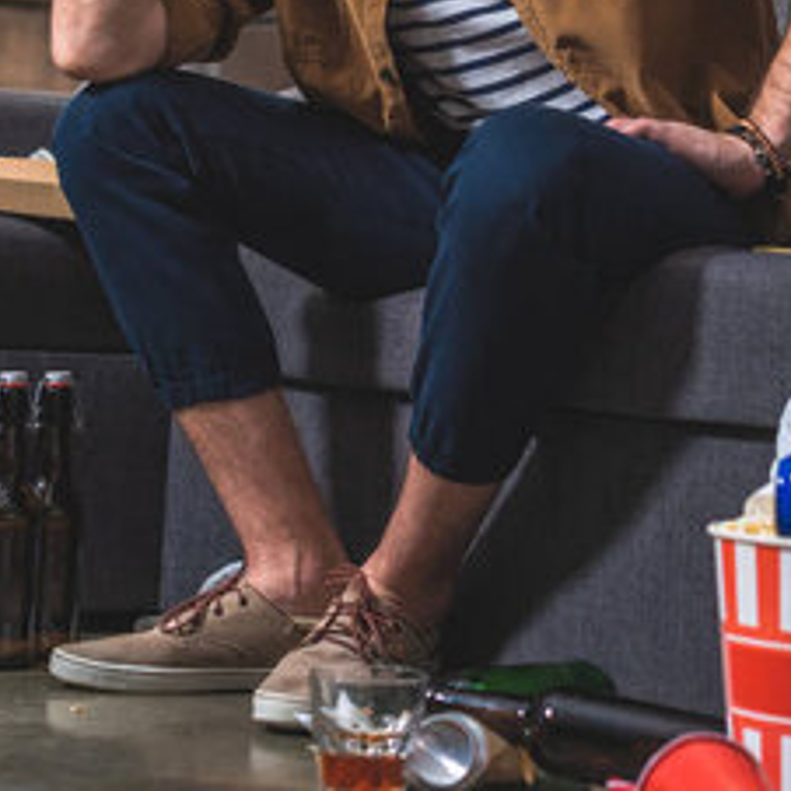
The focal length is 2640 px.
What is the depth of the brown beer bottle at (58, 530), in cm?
244.1
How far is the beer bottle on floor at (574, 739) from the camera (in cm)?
189.5
